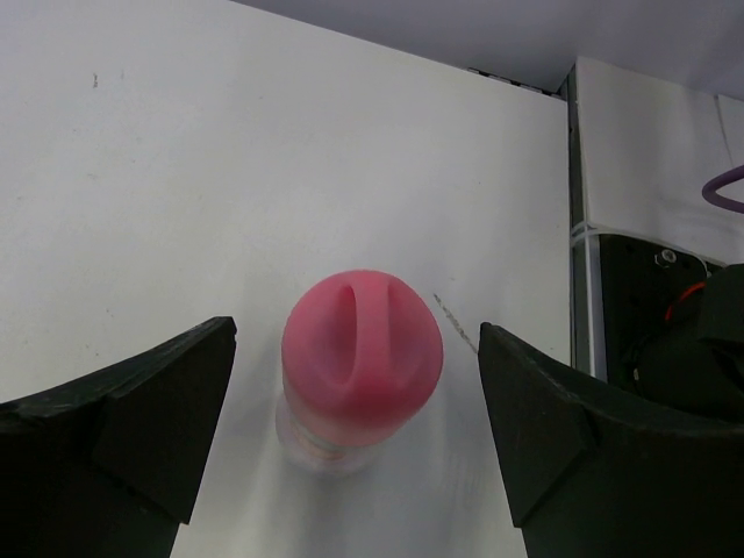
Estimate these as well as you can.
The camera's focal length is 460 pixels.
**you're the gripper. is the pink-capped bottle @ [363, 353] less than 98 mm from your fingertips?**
yes

